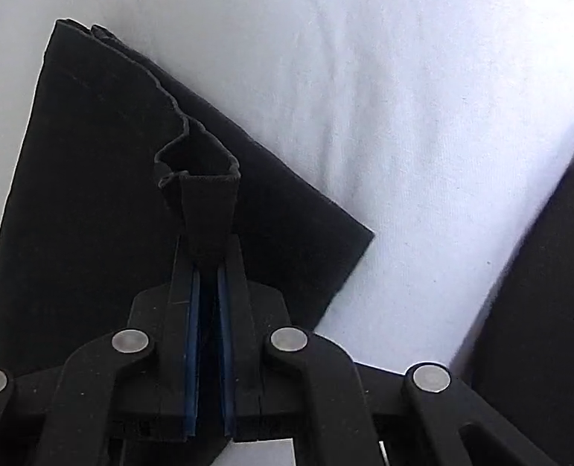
[request] What's the spatial distance between the raised pant hem at 202,184 and pixel 233,400?
[reply] Around 2.0 in.
[request] Give me the depth of the raised pant hem at 202,184.
[reply] It's 4.1 in away.
[request] What is the depth value of pixel 123,411?
[reply] 2.9 in from the camera.
[request] nearer the camera? pixel 480,460 or pixel 336,33
[reply] Going with pixel 480,460.
